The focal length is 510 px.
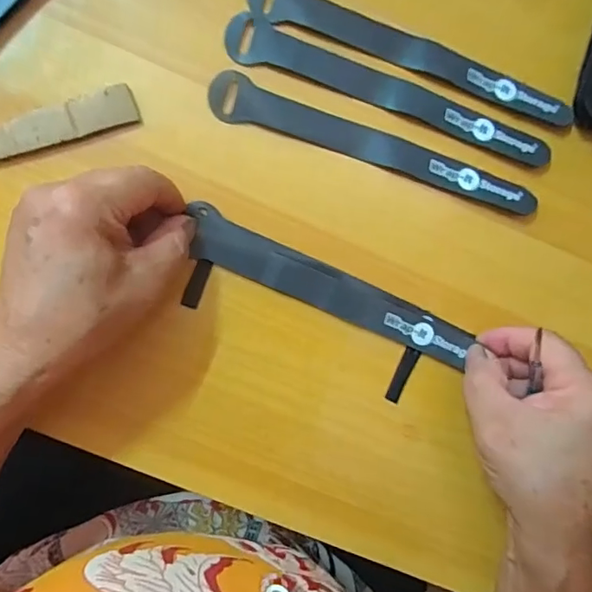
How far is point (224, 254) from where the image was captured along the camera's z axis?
0.965ft

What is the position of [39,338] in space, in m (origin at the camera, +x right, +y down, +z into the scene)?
(-0.110, 0.018, 0.221)

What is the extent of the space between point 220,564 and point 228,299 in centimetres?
13.7

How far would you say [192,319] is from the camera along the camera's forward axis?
0.298 meters

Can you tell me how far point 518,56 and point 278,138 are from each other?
154 millimetres

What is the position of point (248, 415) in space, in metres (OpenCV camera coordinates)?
(-0.028, 0.071, 0.305)

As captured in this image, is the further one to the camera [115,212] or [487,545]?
[487,545]

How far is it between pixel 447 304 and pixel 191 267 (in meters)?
0.152

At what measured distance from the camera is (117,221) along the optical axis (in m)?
0.231

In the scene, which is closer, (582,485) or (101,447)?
(582,485)

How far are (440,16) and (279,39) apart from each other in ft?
0.350

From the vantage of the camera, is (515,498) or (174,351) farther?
(174,351)

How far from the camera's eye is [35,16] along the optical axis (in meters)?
0.283

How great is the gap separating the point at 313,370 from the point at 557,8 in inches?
10.11

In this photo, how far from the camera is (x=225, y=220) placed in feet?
0.962

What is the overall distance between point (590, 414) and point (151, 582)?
21.2cm

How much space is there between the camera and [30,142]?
27.9cm

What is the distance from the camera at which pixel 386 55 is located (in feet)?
0.964

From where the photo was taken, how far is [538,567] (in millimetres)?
248

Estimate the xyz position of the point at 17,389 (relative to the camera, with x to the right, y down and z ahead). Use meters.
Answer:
(-0.122, 0.041, 0.225)

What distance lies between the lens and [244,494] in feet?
1.009

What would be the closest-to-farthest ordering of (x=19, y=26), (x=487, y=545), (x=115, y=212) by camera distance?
1. (x=115, y=212)
2. (x=19, y=26)
3. (x=487, y=545)

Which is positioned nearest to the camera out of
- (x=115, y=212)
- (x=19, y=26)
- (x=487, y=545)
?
(x=115, y=212)
